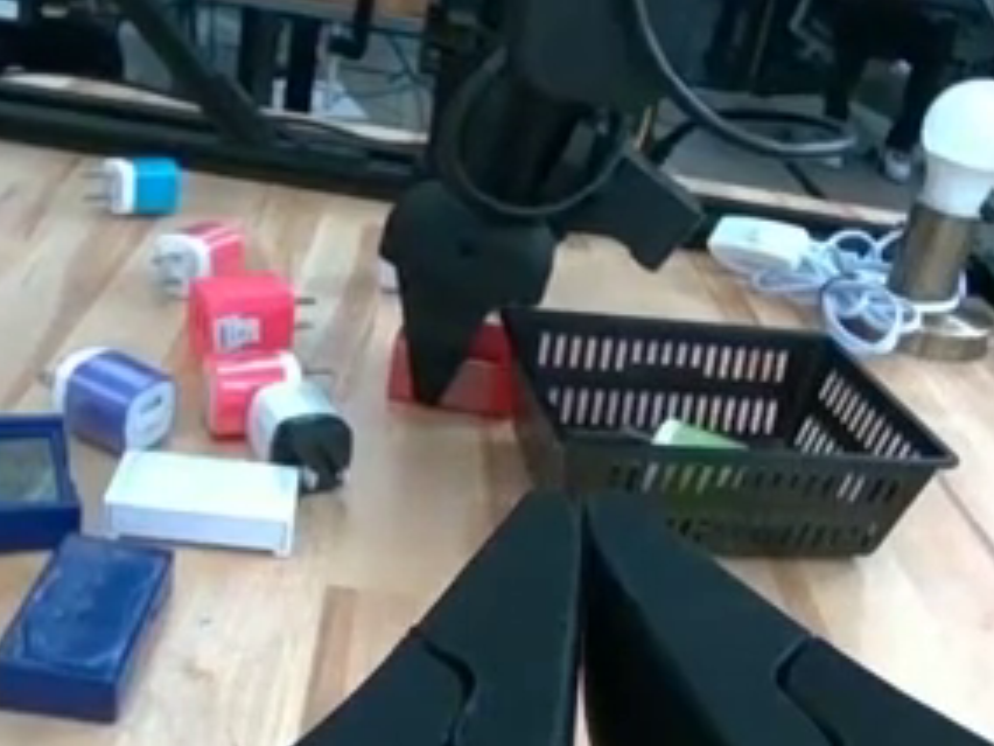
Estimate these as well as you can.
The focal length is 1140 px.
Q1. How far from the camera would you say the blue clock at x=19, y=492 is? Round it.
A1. about 37 cm

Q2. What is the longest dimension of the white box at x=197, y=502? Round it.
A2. about 6 cm

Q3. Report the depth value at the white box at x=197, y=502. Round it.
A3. about 38 cm

